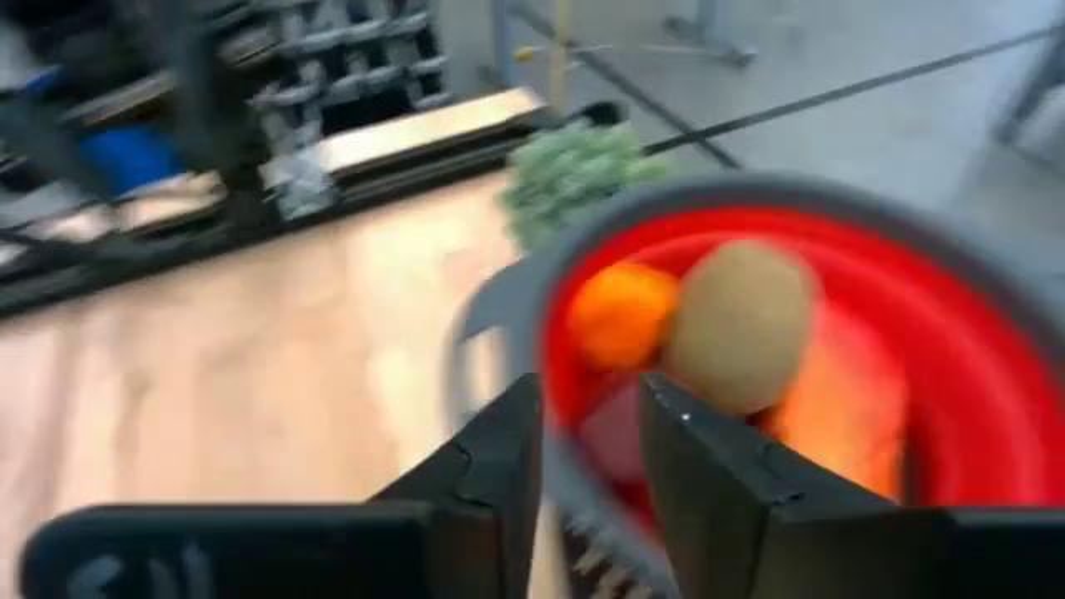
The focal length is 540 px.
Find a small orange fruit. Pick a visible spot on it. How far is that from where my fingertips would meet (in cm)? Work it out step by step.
Where the fingertips would meet: at (586, 394), depth ≈ 10.9 cm
Small orange fruit: at (623, 308), depth ≈ 21.0 cm
Ahead = object depth − fingertip depth = 21.0 − 10.9 = 10.1 cm
Right of the fingertips ≈ 2.4 cm
Down from the fingertips ≈ -1.6 cm
Total distance = √(ahead² + right² + down²) = √(10.1² + 2.4² + (-1.6)²) = 10.5 cm
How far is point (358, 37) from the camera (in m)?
1.978
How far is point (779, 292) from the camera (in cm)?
19.0
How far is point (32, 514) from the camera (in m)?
0.383
